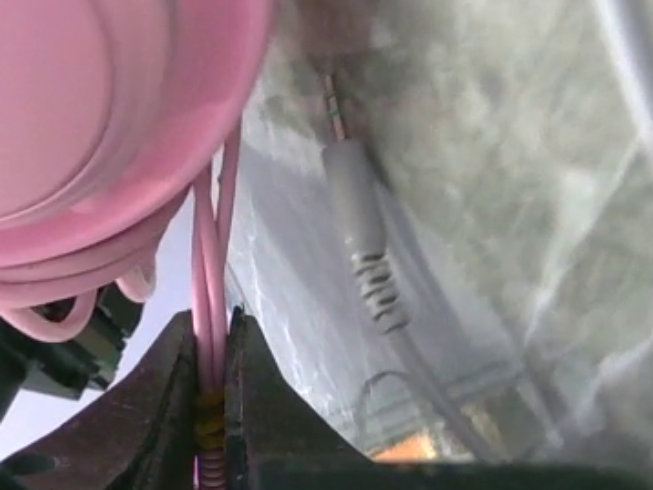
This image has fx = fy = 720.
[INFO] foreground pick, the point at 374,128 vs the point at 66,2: point at 66,2
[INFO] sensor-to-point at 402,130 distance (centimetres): 11
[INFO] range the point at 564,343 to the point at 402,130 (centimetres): 4
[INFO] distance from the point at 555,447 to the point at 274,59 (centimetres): 11
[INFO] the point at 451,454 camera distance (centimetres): 15
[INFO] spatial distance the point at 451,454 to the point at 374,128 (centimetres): 7
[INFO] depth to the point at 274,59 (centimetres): 17
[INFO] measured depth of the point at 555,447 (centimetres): 10
